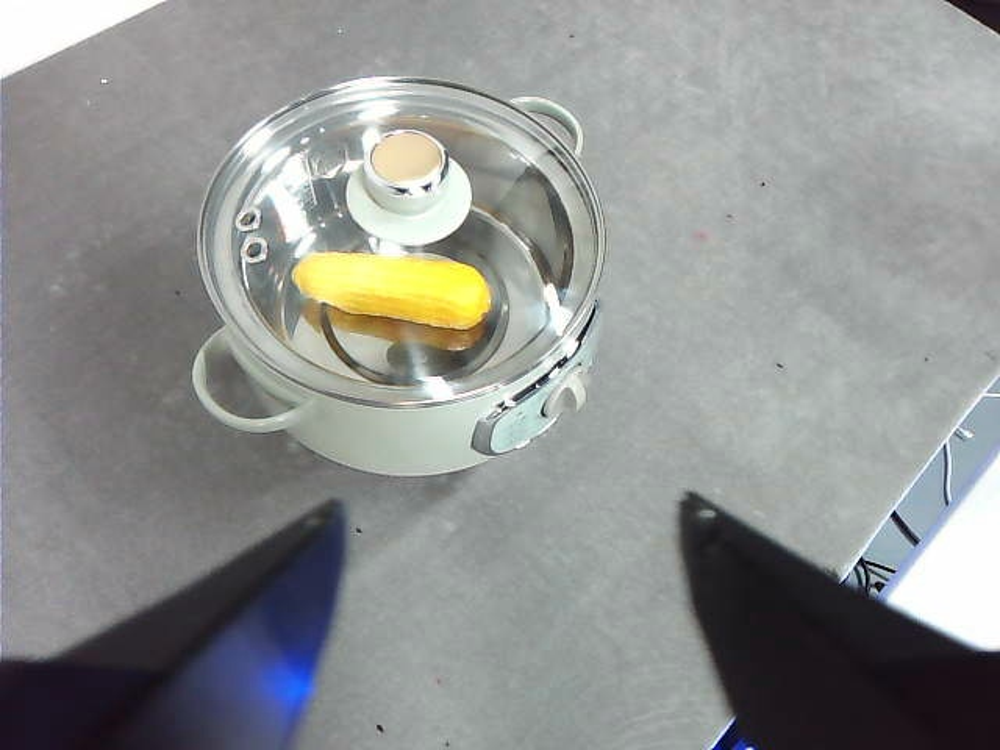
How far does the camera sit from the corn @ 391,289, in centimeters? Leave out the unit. 45.0
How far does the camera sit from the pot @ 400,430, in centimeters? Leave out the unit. 40.0
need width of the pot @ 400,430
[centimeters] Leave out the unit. 23.0
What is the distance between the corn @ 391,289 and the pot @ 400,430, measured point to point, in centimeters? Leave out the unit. 10.0
